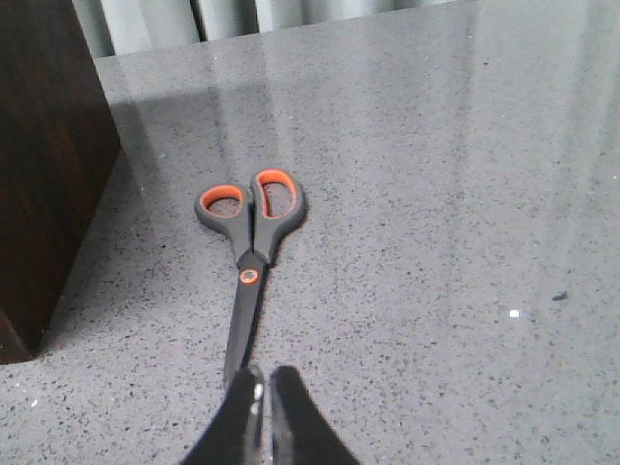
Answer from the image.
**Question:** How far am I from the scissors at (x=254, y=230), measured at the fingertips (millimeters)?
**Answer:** roughly 256 millimetres

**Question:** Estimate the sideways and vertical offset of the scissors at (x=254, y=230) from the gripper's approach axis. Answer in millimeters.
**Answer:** left: 4 millimetres / down: 41 millimetres

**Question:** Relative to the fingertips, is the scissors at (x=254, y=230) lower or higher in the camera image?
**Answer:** higher

